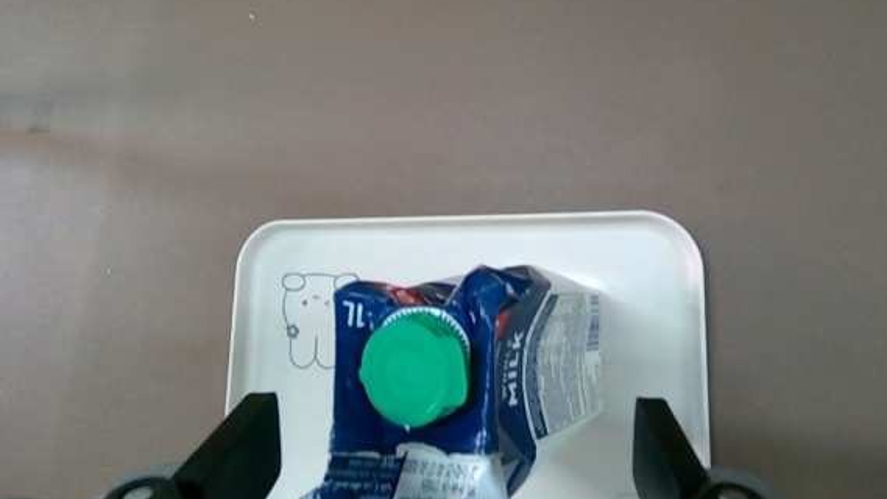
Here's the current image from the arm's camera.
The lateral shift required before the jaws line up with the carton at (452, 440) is 0.3 centimetres left.
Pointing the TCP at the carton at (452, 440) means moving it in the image down.
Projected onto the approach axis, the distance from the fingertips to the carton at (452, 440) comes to 0.5 centimetres.
